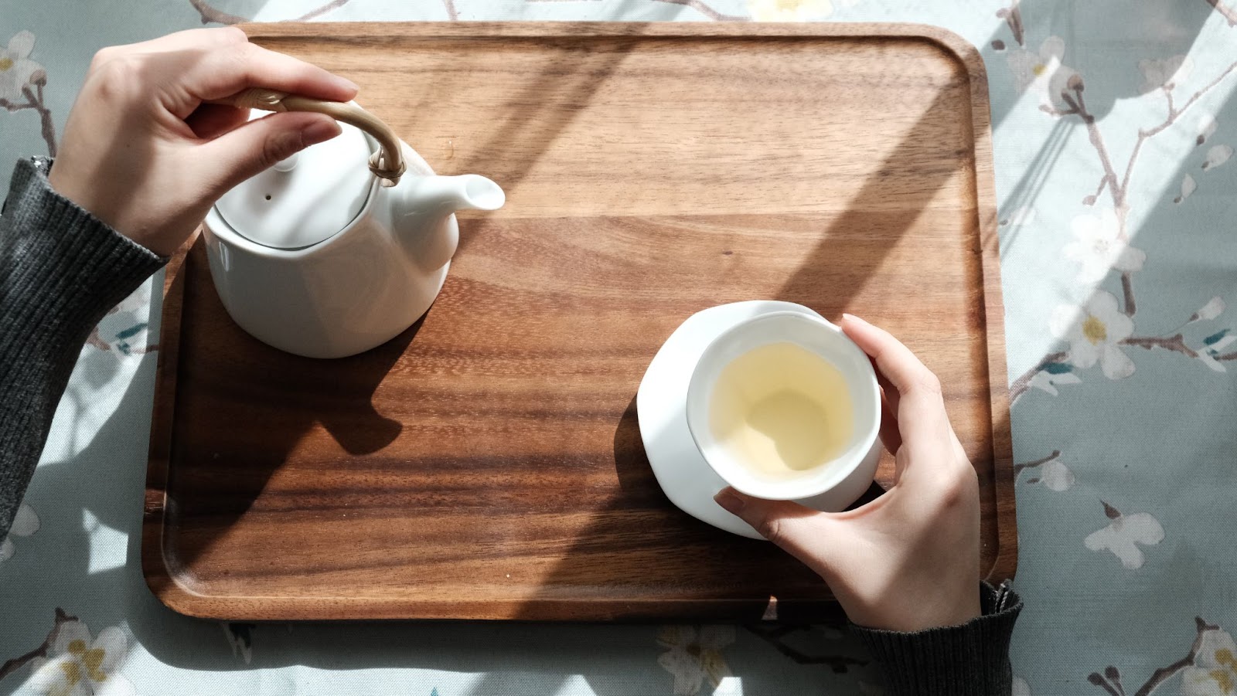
[INFO] the cup saucer at (673, 414) depth (from camera): 608mm
[INFO] camera depth of the white ceramic teapot at (337, 236): 533mm
[INFO] more distant: the teapot lid at (303, 195) or the wooden serving tray at (581, 320): The wooden serving tray
[INFO] depth reading for the white teacup at (788, 388): 593mm
